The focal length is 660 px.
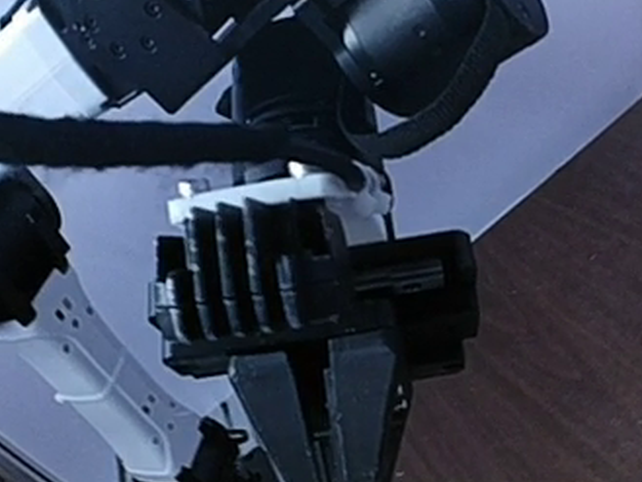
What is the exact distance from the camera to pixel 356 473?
176 mm

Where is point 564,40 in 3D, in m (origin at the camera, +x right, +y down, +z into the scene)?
(0.288, -0.242, 0.730)

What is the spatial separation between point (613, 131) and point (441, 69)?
1.973ft

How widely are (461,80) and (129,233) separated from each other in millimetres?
542

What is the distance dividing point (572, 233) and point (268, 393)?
1.761ft

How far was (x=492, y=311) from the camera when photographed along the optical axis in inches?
25.04

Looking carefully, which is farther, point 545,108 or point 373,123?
point 545,108

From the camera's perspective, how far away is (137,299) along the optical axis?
71.0cm

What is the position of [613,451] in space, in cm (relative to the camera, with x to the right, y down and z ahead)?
(21.4, 16.0, 44.3)

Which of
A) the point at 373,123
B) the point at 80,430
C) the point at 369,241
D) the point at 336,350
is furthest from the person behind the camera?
the point at 80,430

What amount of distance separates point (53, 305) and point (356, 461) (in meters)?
0.302

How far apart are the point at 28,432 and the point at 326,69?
68.1 cm

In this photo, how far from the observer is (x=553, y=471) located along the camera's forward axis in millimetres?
465

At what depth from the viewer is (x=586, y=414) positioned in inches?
19.02

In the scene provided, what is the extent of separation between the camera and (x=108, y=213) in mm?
671

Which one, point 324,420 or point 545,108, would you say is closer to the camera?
point 324,420

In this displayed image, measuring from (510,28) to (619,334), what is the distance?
40.7cm

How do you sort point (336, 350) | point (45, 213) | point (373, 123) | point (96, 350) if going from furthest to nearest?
point (96, 350), point (45, 213), point (373, 123), point (336, 350)

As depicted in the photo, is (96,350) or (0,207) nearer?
(0,207)

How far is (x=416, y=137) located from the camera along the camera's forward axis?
22.0cm

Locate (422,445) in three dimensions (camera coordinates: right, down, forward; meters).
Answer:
(0.087, 0.183, 0.565)

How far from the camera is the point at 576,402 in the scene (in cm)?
49.6

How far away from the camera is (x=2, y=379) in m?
0.703
